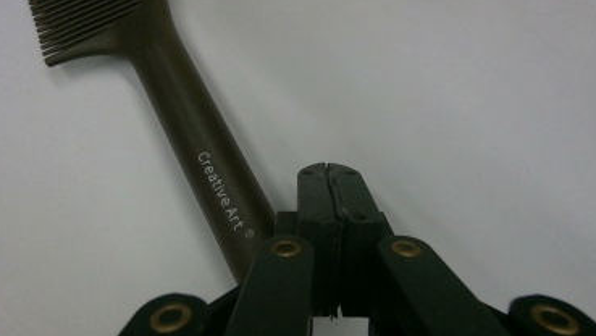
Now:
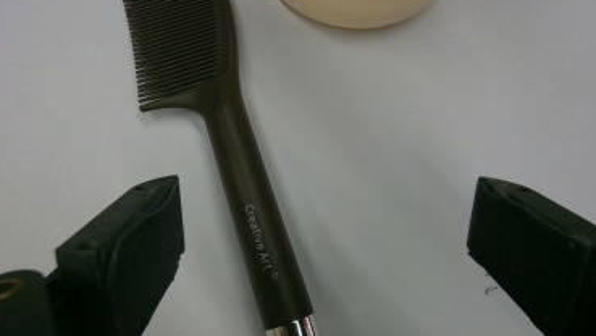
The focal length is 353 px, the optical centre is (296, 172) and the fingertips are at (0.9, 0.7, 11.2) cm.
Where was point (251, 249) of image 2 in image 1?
[214, 206]
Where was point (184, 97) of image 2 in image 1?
[101, 41]
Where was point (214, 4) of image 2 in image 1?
out of view
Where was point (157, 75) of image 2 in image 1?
[60, 20]
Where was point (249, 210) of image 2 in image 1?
[204, 160]
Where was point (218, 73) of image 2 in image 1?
[141, 5]
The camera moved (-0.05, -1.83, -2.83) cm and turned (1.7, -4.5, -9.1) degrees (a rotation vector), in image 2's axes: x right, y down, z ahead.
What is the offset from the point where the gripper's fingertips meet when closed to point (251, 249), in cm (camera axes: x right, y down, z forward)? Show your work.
In image 1: (214, 206)
Lens distortion: small
Without the rotation = (214, 206) rotated by (-1.7, 4.5, 9.1) degrees = (237, 205)
Disparity in y = 205 - 249 = -44 px
Pixels from centre = 205 - 172 = 33 px
Depth = (focal length · move down - pixels from centre · move ahead) / disparity = (353 · (-1.83) - 33 · (-2.83)) / (-44) = (-645.99 - (-93.39)) / (-44) = -552.6 / (-44) = 12.6 cm
Right of the camera = (x - centre x) · depth / focal length = (251 - 296) · 12.6 / 353 = -1.6 cm
Down from the camera = (y - centre y) · depth / focal length = (249 - 172) · 12.6 / 353 = 2.7 cm
From the fingertips = (right, down, depth) - fingertips = (-1.6, 2.7, 12.6) - (0.9, 0.7, 11.2) = (-2.5, 2.0, 1.4) cm
Is that point where the fingertips would close? no
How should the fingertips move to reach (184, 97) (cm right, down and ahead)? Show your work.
In image 1: (101, 41)
Lens distortion: small
Without the rotation = (101, 41) rotated by (-1.7, 4.5, 9.1) degrees = (158, 32)
Disparity in y = 32 - 97 = -65 px
Pixels from centre = 32 - 172 = -140 px
Depth = (focal length · move down - pixels from centre · move ahead) / disparity = (353 · (-1.83) - (-140) · (-2.83)) / (-65) = (-645.99 - 396.2) / (-65) = -1042.19 / (-65) = 16.0 cm
Right of the camera = (x - centre x) · depth / focal length = (184 - 296) · 16.0 / 353 = -5.1 cm
Down from the camera = (y - centre y) · depth / focal length = (97 - 172) · 16.0 / 353 = -3.4 cm
From the fingertips = (right, down, depth) - fingertips = (-5.1, -3.4, 16.0) - (0.9, 0.7, 11.2) = (-6.0, -4.1, 4.8) cm
Is that point where the fingertips would close? no
